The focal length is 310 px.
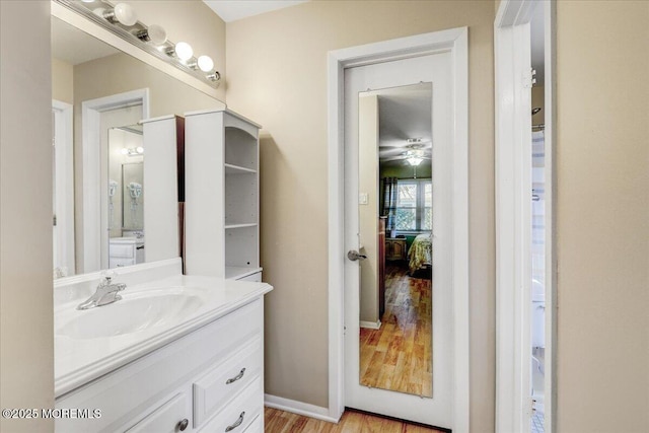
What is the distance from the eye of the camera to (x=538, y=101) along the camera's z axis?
287cm

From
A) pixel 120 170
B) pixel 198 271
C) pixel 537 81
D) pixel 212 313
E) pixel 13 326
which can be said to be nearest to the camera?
pixel 13 326

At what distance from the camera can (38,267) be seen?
35cm

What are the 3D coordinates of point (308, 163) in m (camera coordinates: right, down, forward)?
(-0.09, -0.32, 1.83)

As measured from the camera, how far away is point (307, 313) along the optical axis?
185 centimetres

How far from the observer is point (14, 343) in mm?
322

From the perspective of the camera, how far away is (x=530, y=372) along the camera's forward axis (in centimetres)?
138

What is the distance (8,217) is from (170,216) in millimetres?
1335

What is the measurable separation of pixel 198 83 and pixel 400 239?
1.51m

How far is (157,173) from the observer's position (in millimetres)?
1519

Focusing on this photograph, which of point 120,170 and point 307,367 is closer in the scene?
point 120,170

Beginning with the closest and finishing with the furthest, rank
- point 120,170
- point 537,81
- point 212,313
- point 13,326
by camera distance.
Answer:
point 13,326 → point 212,313 → point 120,170 → point 537,81

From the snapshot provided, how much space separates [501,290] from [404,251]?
529 millimetres

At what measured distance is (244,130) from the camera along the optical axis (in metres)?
1.74

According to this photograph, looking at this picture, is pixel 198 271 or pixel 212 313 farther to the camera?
pixel 198 271

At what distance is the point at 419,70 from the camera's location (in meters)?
1.69

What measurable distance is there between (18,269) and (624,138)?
35.3 inches

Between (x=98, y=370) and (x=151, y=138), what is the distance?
1133 millimetres

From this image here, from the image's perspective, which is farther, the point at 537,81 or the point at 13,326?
the point at 537,81

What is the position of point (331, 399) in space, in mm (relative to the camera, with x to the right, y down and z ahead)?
(38, 1050, 1759)

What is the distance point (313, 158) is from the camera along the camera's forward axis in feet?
5.97

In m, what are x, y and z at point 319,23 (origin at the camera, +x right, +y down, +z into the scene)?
(-0.03, -1.13, 1.79)

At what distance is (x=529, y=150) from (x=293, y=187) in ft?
4.02
